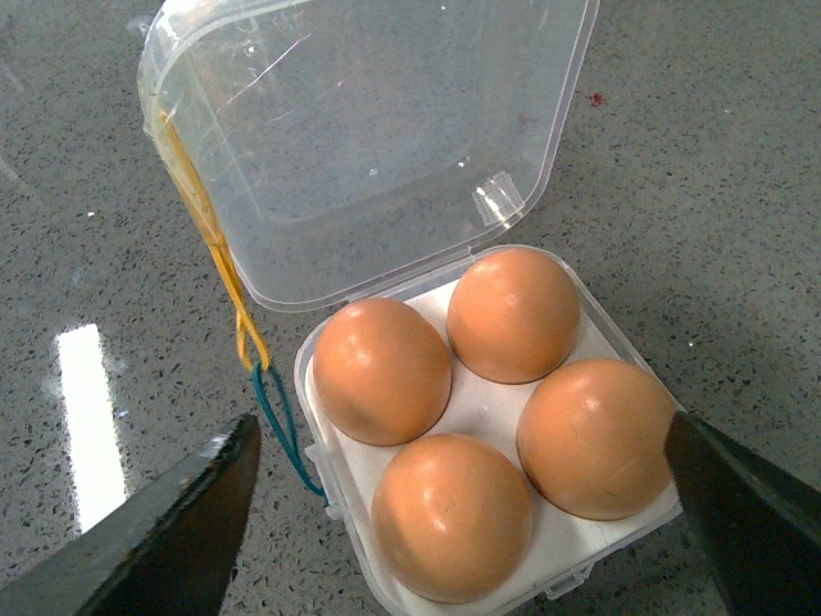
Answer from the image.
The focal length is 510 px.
### What gripper opening do I need for the egg at 452,510?
(A) 1.8 cm
(B) 0.8 cm
(C) 3.9 cm
(D) 0.4 cm
(C) 3.9 cm

### From this vantage point, how far off is the egg at 452,510?
(A) 11.9 cm
(B) 6.0 cm
(C) 23.6 cm
(A) 11.9 cm

